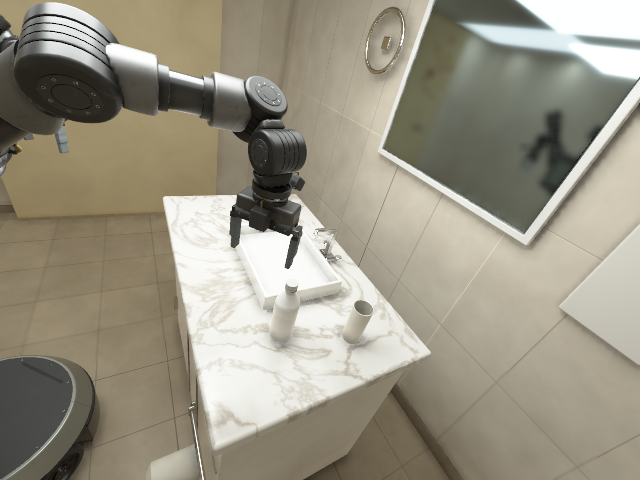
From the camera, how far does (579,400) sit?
2.993 feet

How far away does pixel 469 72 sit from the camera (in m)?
1.086

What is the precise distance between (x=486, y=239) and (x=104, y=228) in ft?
8.409

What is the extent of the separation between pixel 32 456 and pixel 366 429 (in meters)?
1.299

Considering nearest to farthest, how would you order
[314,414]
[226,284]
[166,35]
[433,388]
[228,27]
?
[314,414] → [226,284] → [433,388] → [166,35] → [228,27]

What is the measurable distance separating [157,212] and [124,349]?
4.447 ft

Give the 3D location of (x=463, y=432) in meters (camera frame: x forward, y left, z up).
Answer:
(1.288, -0.640, -0.858)

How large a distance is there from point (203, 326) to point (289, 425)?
13.80 inches

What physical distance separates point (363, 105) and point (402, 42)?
0.378m

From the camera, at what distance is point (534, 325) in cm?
100.1

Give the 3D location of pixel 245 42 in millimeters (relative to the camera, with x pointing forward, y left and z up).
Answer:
(2204, 569, 1507)

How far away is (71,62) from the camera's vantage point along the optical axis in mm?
312

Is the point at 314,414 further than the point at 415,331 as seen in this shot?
No

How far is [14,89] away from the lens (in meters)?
0.336

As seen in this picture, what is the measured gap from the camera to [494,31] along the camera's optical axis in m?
0.999

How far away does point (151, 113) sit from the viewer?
1.314 feet

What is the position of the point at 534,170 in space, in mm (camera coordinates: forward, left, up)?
(937, -696, 226)

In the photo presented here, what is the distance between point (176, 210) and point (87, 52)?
3.118 feet

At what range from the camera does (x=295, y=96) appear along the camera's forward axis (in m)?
2.324

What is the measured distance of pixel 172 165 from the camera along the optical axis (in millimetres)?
2353

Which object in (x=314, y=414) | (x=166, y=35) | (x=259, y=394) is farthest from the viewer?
(x=166, y=35)

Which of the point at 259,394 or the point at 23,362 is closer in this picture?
the point at 259,394

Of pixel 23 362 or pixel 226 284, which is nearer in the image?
pixel 226 284
